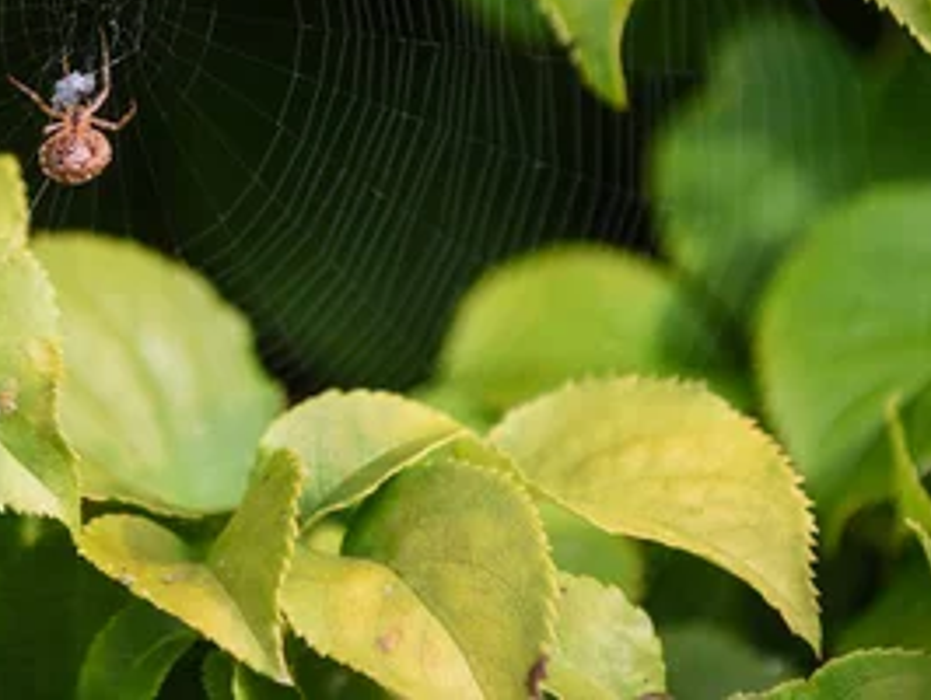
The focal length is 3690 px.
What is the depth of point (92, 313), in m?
0.553
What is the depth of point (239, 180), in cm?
65.6
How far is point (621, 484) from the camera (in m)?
0.500
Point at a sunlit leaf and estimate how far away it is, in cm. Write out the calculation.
Location: (673, 481)
Endpoints: (526, 404), (810, 554)
Size in the image = sqrt((810 - 526)^2 + (554 - 404)^2) = 321 px
Physical size: about 4.4 cm
Distance = focal length * physical size / size in the image = 3690 * 4.4 / 321 = 50.6 cm
